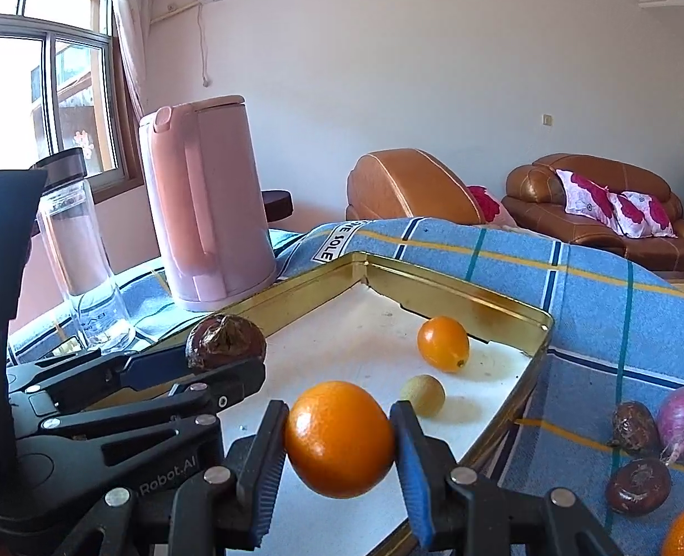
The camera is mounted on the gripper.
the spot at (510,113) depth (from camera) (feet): 7
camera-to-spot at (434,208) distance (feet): 4
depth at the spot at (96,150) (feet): 5
